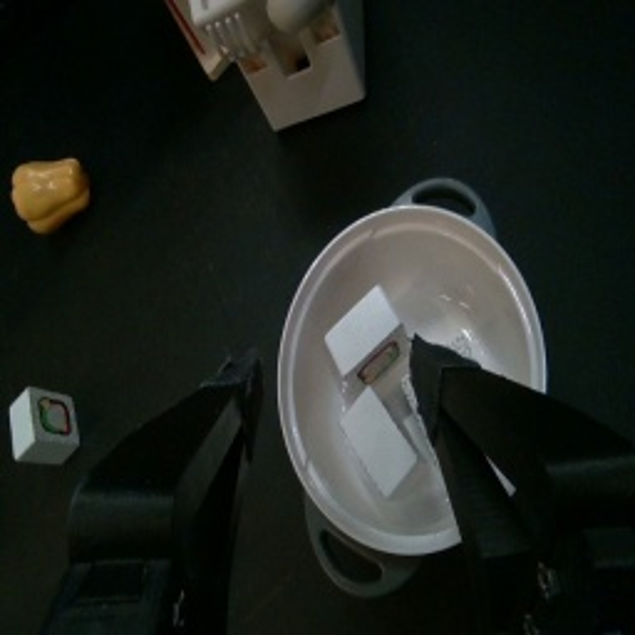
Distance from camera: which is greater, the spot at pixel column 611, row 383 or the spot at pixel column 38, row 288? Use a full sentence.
Comparing the spot at pixel column 611, row 383 with the spot at pixel column 38, row 288, the object at greater depth is the spot at pixel column 38, row 288.
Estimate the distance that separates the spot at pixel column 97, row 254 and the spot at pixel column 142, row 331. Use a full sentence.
The distance separating the spot at pixel column 97, row 254 and the spot at pixel column 142, row 331 is roughly 8.7 centimeters.
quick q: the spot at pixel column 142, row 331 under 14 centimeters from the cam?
no
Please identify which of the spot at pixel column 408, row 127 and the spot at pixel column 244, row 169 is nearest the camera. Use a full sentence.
Of the spot at pixel column 408, row 127 and the spot at pixel column 244, row 169, the lower depth value goes to the spot at pixel column 408, row 127.
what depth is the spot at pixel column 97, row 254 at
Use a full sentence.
The range from the camera to the spot at pixel column 97, row 254 is 34.2 centimeters.
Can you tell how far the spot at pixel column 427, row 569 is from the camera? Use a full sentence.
The distance from the camera to the spot at pixel column 427, row 569 is 20.2 centimeters.
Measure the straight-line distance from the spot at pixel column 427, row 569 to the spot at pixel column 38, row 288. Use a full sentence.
The distance from the spot at pixel column 427, row 569 to the spot at pixel column 38, row 288 is 37.6 centimeters.
